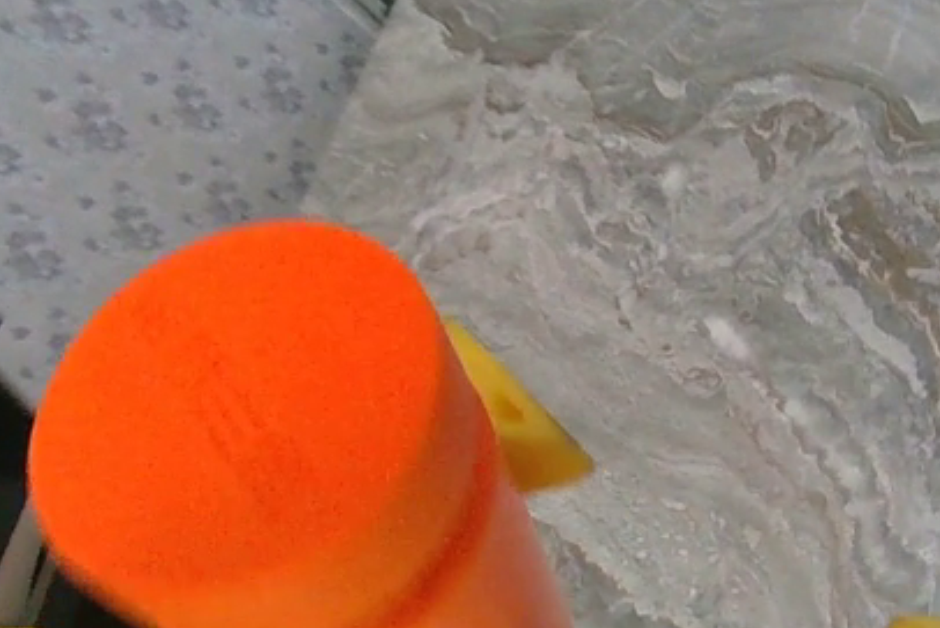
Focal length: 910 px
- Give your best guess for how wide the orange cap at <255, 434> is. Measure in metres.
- Around 0.050 metres, I'd say.
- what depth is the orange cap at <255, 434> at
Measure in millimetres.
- It's roughly 95 millimetres from the lens.
